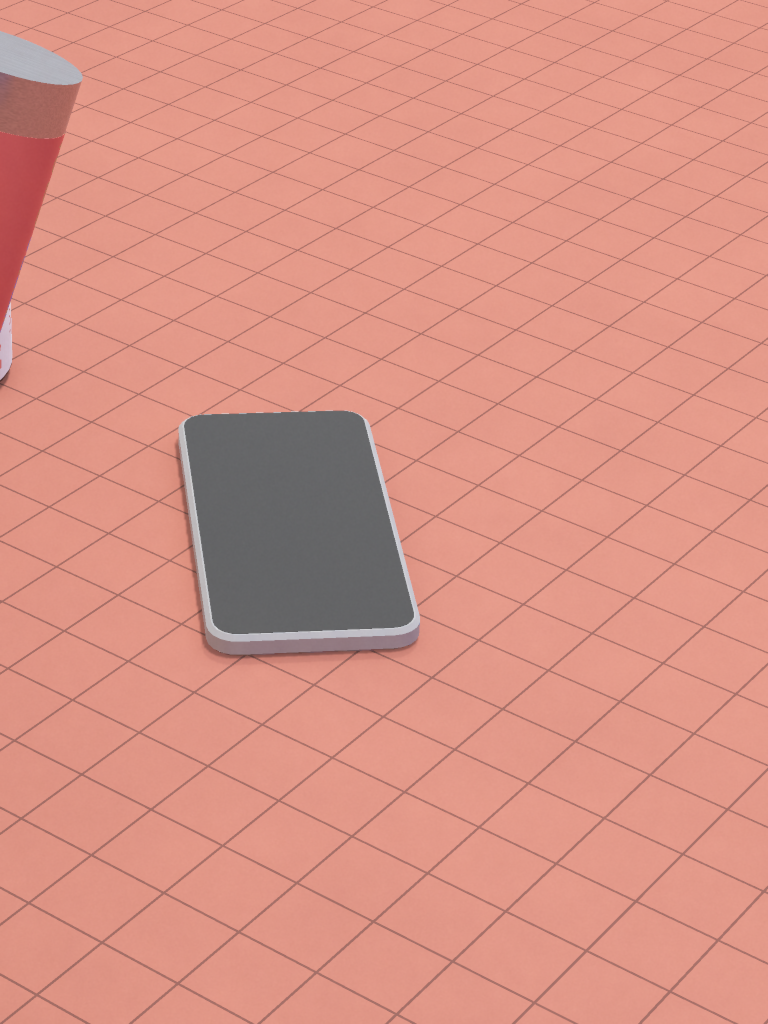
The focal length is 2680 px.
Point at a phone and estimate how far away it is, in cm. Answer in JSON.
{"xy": [294, 534], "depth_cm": 89.4}
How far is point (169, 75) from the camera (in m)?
1.24
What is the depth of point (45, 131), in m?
0.69
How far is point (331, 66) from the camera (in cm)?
125.5
